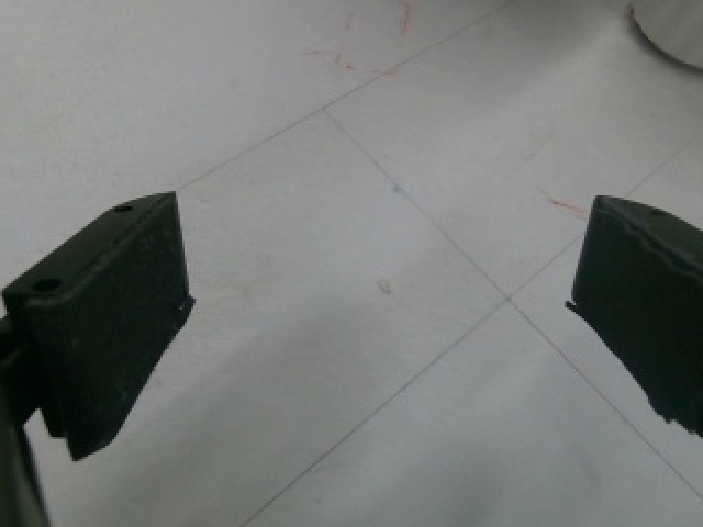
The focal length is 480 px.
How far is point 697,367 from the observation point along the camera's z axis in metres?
0.068

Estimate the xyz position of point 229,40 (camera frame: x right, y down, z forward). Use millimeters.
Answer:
(-47, -86, 183)

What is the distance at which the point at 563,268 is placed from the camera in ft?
0.489

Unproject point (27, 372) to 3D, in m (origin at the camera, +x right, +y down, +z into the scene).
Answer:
(-0.045, 0.015, 0.066)

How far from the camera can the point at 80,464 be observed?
0.384ft

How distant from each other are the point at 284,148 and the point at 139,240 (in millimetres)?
92

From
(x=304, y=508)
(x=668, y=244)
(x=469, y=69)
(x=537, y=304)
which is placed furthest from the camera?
(x=469, y=69)

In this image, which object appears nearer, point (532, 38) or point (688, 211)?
point (688, 211)

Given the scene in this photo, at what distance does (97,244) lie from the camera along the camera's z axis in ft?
0.245

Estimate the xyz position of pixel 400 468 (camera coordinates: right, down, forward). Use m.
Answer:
(0.013, 0.052, 0.121)

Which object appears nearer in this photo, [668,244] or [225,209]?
[668,244]

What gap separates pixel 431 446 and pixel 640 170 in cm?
12.3

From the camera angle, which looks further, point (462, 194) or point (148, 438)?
point (462, 194)

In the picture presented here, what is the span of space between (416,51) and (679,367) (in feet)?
0.506

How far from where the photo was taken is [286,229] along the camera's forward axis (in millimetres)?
149

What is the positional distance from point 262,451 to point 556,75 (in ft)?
0.565

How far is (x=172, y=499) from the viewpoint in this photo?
0.377ft

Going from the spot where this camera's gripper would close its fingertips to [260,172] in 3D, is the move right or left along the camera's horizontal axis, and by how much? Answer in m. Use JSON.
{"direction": "left", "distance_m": 0.034}

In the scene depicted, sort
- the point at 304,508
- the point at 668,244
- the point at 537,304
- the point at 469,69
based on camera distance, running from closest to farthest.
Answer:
the point at 668,244
the point at 304,508
the point at 537,304
the point at 469,69

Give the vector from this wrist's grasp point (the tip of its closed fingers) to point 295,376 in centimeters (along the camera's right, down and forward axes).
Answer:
(-1.9, 3.5, 2.2)

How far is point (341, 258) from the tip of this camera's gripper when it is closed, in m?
0.039

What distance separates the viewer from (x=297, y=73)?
7.01 inches

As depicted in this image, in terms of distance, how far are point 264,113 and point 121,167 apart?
0.051 m

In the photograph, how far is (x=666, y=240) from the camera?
0.243ft

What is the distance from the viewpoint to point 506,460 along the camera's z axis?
124mm

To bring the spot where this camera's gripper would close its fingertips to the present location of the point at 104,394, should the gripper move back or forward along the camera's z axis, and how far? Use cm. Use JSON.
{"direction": "back", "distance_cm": 3.6}
